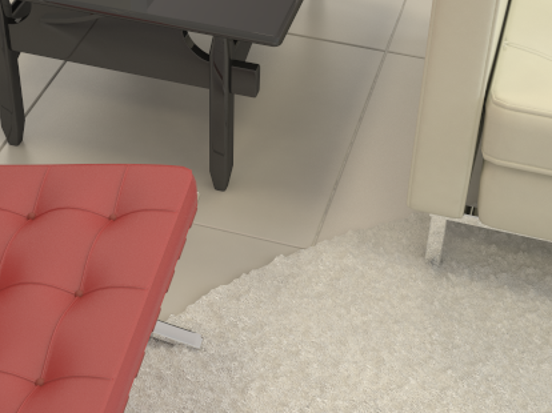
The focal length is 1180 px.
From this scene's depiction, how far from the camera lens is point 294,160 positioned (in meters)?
2.47

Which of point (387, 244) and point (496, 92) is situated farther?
point (387, 244)

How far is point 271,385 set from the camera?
2011 mm

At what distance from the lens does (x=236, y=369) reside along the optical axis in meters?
2.04

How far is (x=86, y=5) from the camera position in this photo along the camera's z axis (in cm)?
212

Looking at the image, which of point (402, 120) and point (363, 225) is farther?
point (402, 120)

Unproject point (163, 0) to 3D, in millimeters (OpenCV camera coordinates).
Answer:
(-207, -378, 2139)

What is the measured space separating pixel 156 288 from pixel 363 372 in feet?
1.73

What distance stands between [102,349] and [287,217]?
33.1 inches

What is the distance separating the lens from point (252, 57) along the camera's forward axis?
2.74m

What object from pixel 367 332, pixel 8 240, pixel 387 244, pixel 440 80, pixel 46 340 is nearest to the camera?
pixel 46 340

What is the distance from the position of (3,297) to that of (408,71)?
1335 mm

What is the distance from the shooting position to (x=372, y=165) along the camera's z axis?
8.08 ft

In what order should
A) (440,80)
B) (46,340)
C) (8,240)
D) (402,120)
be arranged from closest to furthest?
1. (46,340)
2. (8,240)
3. (440,80)
4. (402,120)

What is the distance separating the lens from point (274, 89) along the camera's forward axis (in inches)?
104

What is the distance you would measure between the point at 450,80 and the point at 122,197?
563 millimetres

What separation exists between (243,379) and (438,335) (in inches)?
13.9

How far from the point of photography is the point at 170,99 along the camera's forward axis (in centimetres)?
261

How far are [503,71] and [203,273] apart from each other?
67cm

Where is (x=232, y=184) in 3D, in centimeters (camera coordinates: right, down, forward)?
(-9, -5, 240)

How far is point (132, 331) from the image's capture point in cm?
157

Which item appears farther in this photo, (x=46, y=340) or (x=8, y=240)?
(x=8, y=240)

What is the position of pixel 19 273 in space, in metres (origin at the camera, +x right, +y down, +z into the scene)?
(-0.37, 0.10, 1.69)
